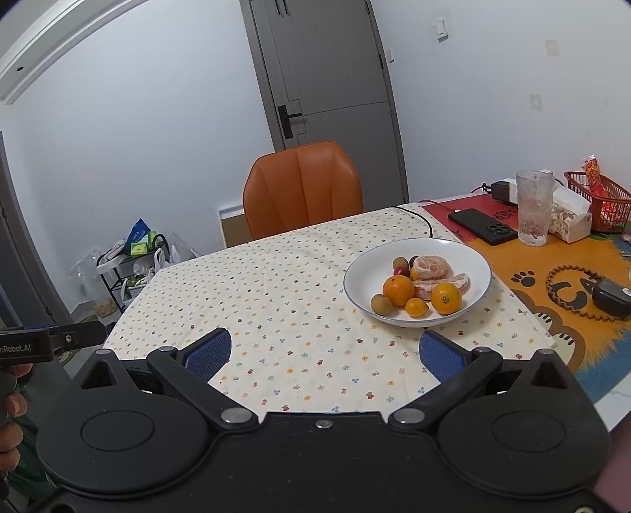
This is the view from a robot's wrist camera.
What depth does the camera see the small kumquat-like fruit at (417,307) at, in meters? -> Somewhere near 0.356 meters.
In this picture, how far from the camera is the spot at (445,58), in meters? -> About 1.038 meters from the camera.
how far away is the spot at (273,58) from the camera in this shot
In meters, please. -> Estimated at 1.630 meters.
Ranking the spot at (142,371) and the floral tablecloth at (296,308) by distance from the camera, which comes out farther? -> The floral tablecloth at (296,308) is deeper.
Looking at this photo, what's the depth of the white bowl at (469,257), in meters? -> Around 0.407 meters.
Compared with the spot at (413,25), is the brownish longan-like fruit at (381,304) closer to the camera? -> Yes.
